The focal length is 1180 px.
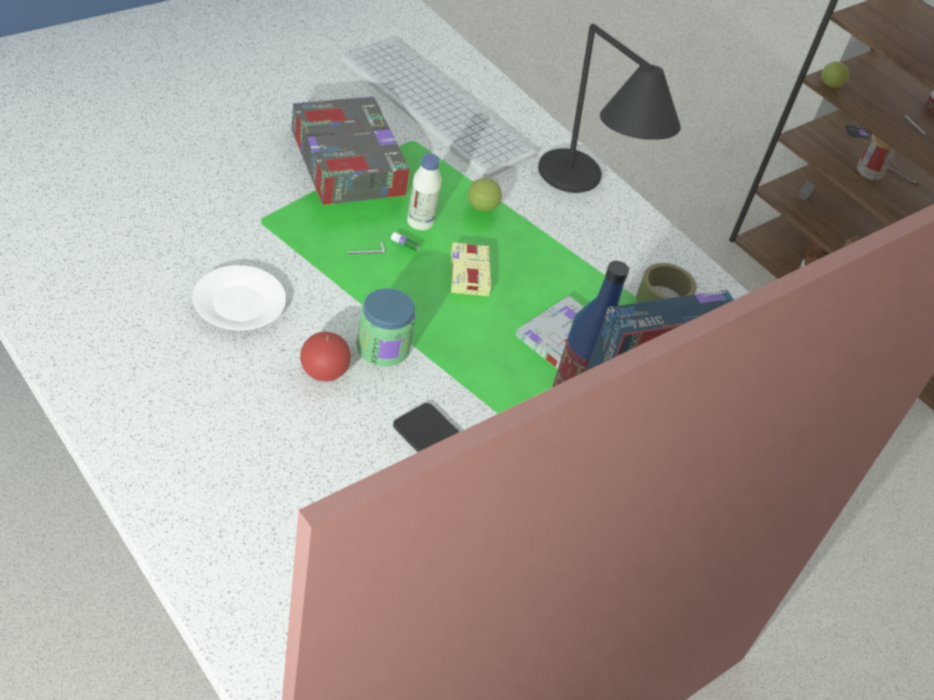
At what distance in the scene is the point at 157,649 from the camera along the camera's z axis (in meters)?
2.311

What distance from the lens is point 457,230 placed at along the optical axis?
2.072 meters

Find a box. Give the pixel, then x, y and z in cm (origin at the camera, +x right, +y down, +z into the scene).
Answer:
[349,150], at (-20.7, -35.1, 207.6)

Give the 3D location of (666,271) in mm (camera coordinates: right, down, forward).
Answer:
(343, -136, 2028)

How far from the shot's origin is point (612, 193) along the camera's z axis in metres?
2.212

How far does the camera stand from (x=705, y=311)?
159.6 cm

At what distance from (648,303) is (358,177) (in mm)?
671

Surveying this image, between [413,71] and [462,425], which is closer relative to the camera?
[462,425]

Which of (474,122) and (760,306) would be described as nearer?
(760,306)

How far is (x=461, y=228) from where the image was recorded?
207.7 cm

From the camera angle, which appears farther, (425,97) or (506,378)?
(425,97)

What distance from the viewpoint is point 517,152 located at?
7.297 feet

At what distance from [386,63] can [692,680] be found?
136.8cm

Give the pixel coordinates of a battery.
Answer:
[406, 241]

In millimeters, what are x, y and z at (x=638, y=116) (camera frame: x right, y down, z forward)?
(272, -371, 1866)

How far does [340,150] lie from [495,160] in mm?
303

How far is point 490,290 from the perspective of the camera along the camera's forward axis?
1.981m

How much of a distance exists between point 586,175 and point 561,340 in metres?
0.441

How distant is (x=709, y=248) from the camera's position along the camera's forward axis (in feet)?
11.207
